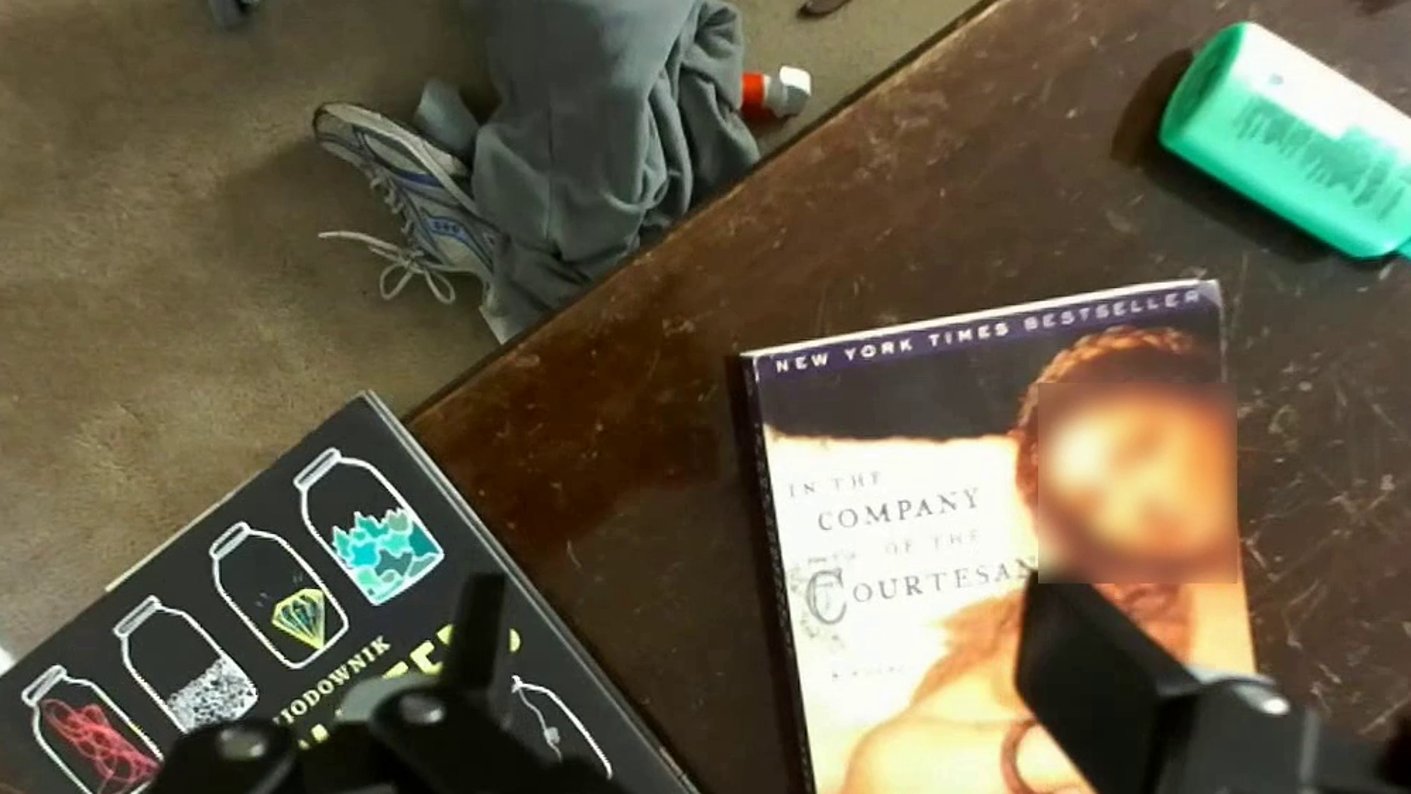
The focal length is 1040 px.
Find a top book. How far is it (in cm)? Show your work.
Location: (996, 442)
Endpoints: (781, 618), (1237, 552)
Apparent size = √((1237 - 781)² + (618 - 552)²) = 461 px
True size ≈ 13.9 cm
Distance = focal length · true size / apparent size = 1040 · 13.9 / 461 = 31.4 cm
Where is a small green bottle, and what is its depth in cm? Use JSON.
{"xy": [1278, 125], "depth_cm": 30.9}
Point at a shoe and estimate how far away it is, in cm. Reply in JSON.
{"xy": [418, 174], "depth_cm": 99.2}
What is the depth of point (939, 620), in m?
0.32
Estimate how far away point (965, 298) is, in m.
0.34
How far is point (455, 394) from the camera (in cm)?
32.4
